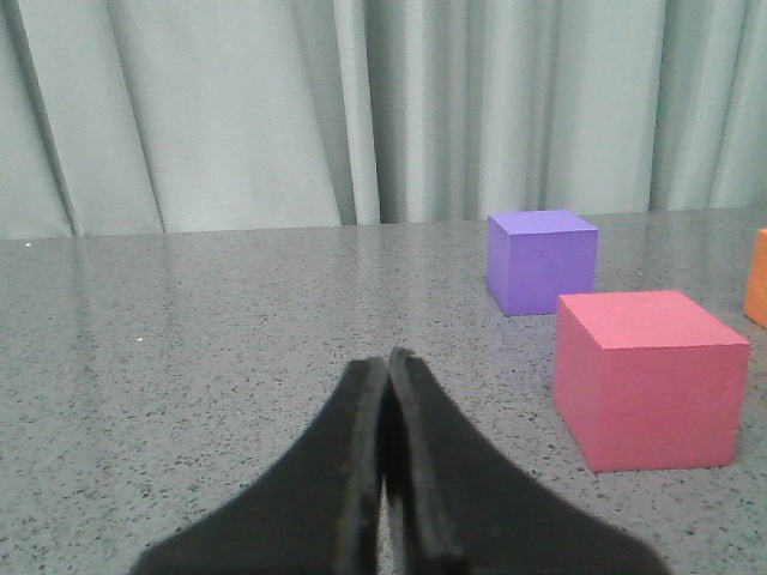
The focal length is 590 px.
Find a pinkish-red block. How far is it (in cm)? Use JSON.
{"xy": [651, 370], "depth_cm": 23.6}
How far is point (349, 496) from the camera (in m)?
0.066
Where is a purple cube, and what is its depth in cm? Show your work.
Pixel: (542, 252)
Opposite edges: (488, 264), (596, 259)
Size in pixels = sqrt((596 - 488)^2 + (264 - 259)^2) = 108 px
True size: about 7.6 cm
Distance = focal length * true size / size in pixels = 590 * 7.6 / 108 = 41.5 cm
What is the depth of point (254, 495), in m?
0.067
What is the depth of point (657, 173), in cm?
68.3
